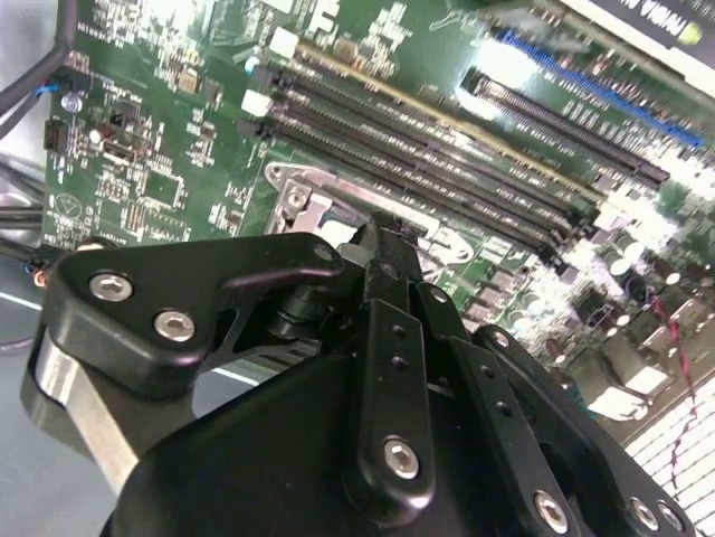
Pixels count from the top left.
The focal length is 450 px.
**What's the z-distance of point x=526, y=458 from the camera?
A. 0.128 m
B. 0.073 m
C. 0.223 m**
B

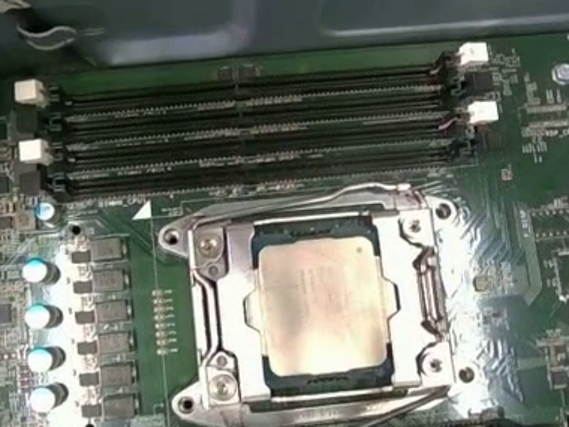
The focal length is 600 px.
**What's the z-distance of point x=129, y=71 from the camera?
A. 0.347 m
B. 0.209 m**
B

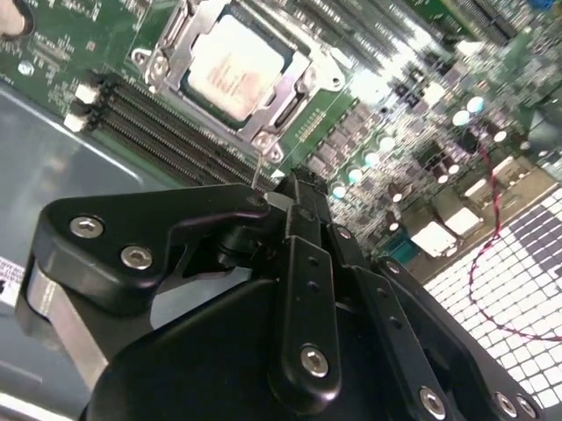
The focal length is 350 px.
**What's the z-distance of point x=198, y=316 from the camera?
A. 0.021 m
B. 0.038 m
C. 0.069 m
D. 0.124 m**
C

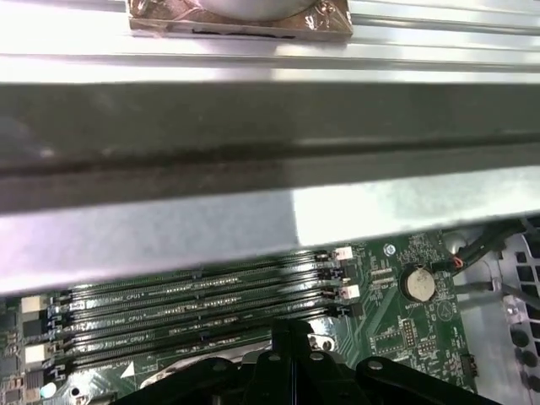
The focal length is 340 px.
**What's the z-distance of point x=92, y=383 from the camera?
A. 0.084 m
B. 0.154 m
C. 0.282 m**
B

